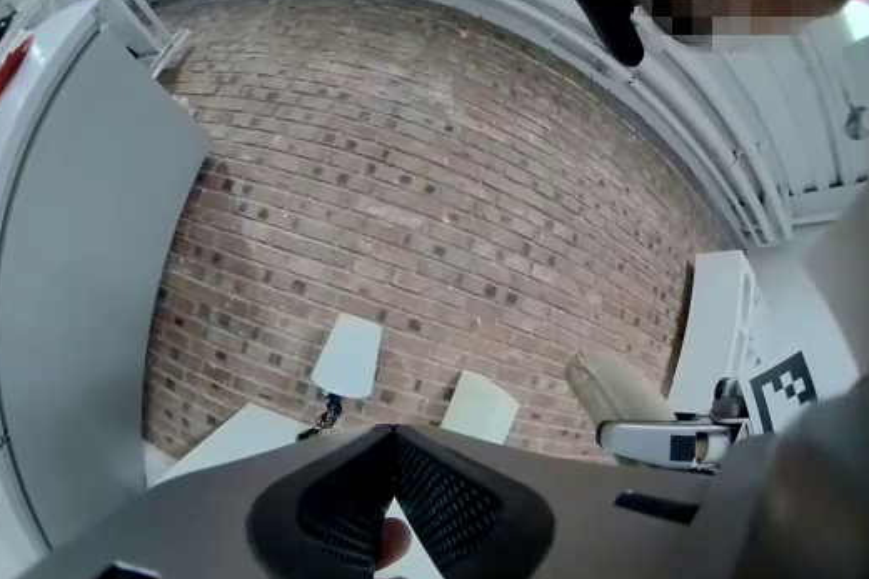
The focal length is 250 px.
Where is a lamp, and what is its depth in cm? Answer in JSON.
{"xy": [351, 359], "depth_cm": 57.5}
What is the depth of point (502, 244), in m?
0.781
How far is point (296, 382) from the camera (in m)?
0.725
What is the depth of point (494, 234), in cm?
77.7
